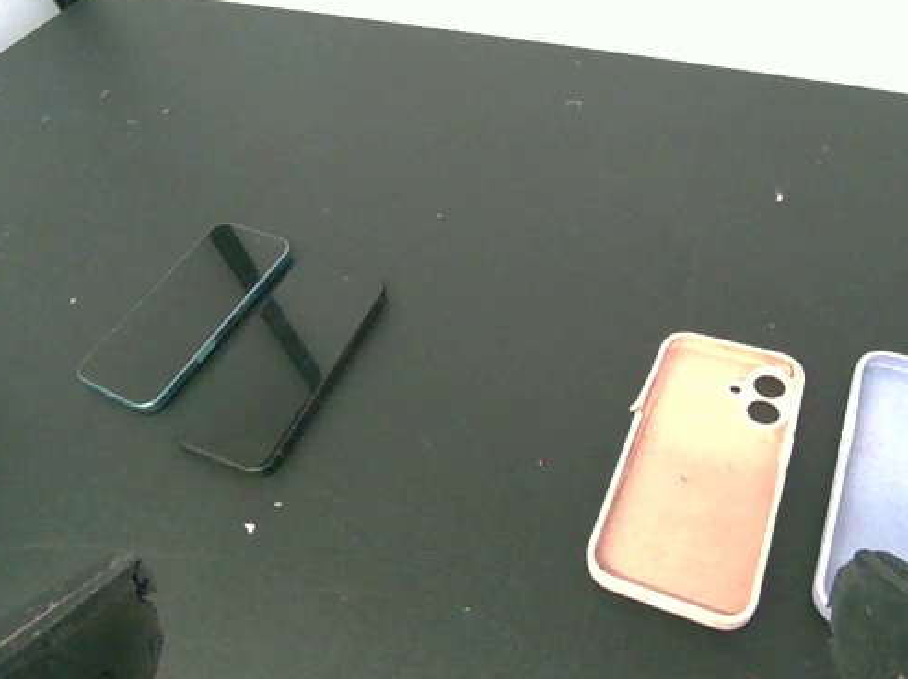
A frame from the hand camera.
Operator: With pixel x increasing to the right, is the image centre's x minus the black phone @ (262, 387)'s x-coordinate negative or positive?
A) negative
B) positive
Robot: B)
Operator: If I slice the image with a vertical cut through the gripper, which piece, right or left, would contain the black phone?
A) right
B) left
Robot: B)
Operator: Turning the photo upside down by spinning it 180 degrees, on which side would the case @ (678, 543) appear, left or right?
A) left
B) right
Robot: A)
